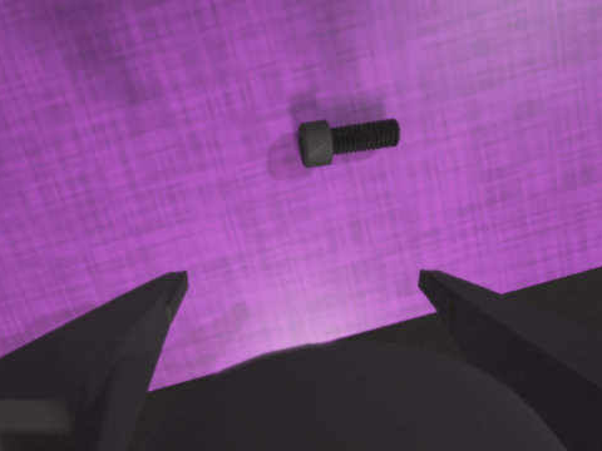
Q: Find the distance between point (401, 85) and the camera. In mm, please.
A: 217mm.
Q: From where this photo was taken, how far away is the bolt near (344, 139) (mm)?
A: 199mm.
Q: How far back from the lens is point (121, 108) (mm)?
A: 197mm.
Q: Could you tell me how far apart point (24, 321) and the bolt near (344, 139) really are (mm)?
A: 220mm.
Q: Which is nearer to us in this shot, point (174, 202) or point (585, 216)?
A: Point (174, 202).
Q: I'd like the distance from the camera to point (253, 247). In mm, please.
A: 222mm.
Q: Can you tell how far point (83, 194) is from the camera (mm)?
A: 202mm.
